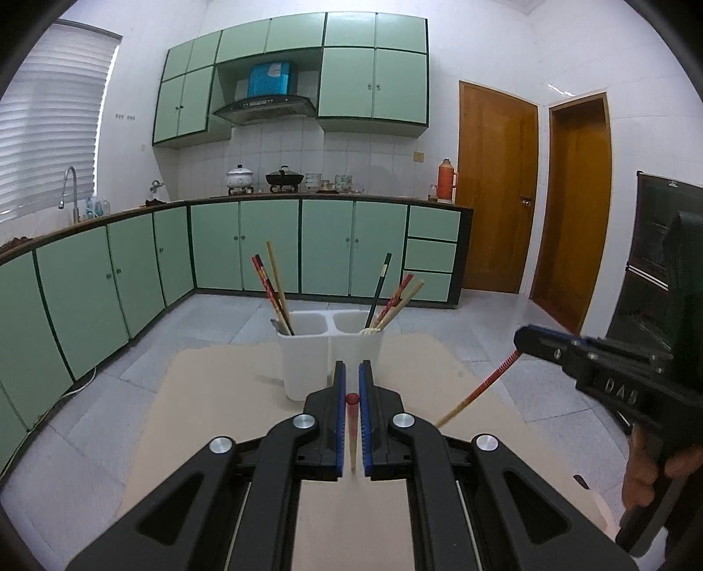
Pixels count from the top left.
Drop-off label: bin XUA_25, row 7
Figure out whether the beige table at <211, 395> or the spot at <337, 70> is nearer the camera.
Answer:
The beige table at <211, 395>
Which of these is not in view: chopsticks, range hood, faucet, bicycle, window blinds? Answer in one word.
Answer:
Bicycle
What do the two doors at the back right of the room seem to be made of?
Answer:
They seem to be made of brown wood.
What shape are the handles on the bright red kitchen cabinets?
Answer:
The cabinets are green, not red.
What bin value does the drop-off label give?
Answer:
The drop-off label gives bin XUA_25.
